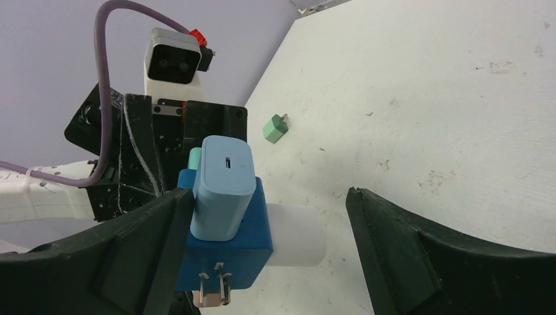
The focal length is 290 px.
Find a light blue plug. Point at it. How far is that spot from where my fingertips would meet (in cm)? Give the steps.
Where the fingertips would meet: pixel (270, 192), depth: about 14.9 cm
Light blue plug: pixel (225, 186), depth: about 13.6 cm
Forward = object depth - fingertip depth = 13.6 - 14.9 = -1.3 cm
Right of the fingertips: about -2.1 cm
Down from the fingertips: about -0.4 cm
Straight-line distance = sqrt(forward^2 + right^2 + down^2) = sqrt((-1.3)^2 + (-2.1)^2 + (-0.4)^2) = 2.5 cm
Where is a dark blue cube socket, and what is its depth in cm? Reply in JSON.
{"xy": [244, 252], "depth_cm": 16.1}
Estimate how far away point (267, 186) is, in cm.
52.6
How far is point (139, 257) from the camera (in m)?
0.091
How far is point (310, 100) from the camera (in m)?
0.563
